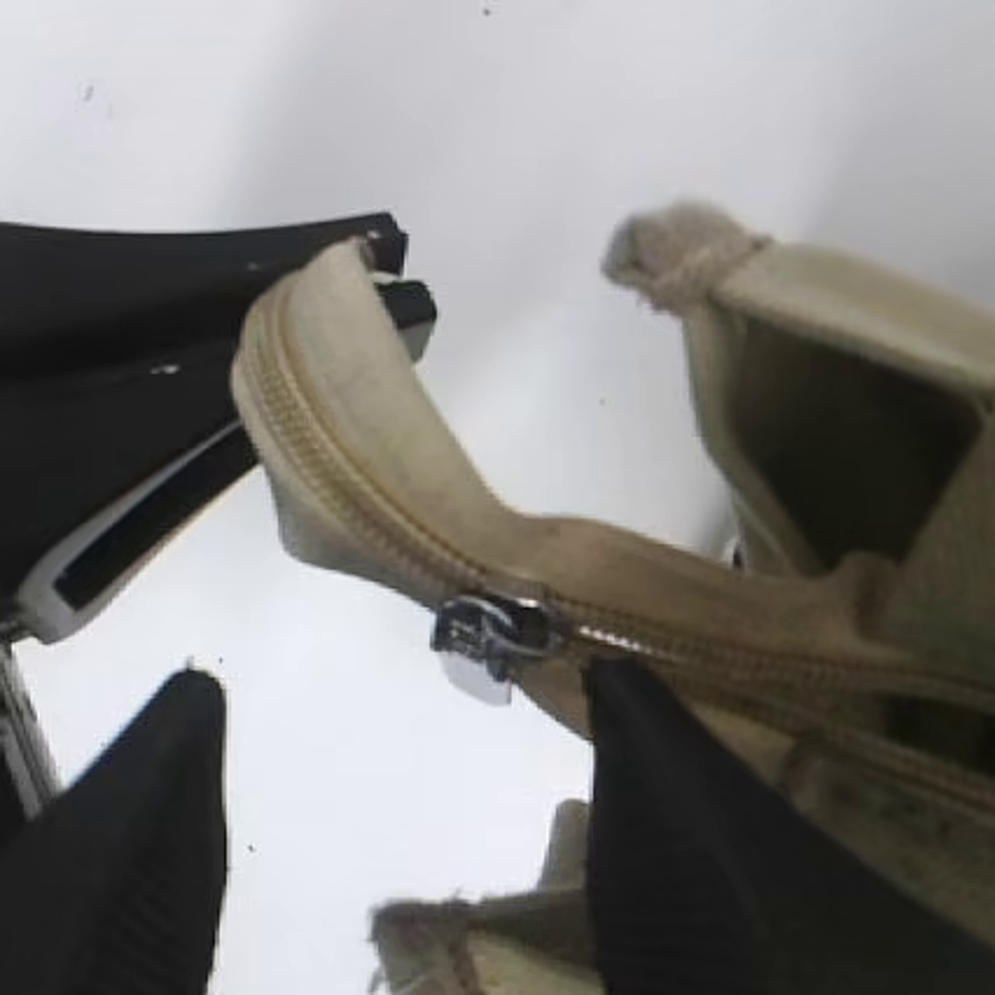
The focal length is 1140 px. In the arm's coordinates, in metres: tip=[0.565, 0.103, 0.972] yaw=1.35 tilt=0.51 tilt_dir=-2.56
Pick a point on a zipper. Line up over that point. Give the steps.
Zipper: pixel (367, 501)
Where the gripper would land: (665, 555)
Offset right in the image: about -0.004 m
Offset up in the image: about 0.028 m
Image right, in the arm's axes = (cos(yaw), sin(yaw)) = (cos(1.35), sin(1.35)) = (0.219, 0.976)
Image up, in the arm's axes = (-sin(yaw), cos(yaw)) = (-0.976, 0.219)
Move = offset right * image right + offset up * image up = -0.004 * (0.219, 0.976) + 0.028 * (-0.976, 0.219) = (-0.028, 0.002) m
Target = tip + move = (0.565, 0.103) + (-0.028, 0.002) = (0.537, 0.105) m
Length of the move = sqrt((-0.028)^2 + 0.002^2) = 0.028 m
Lined up before moving (within 0.02 m)? 0.028 >= 0.02, so no
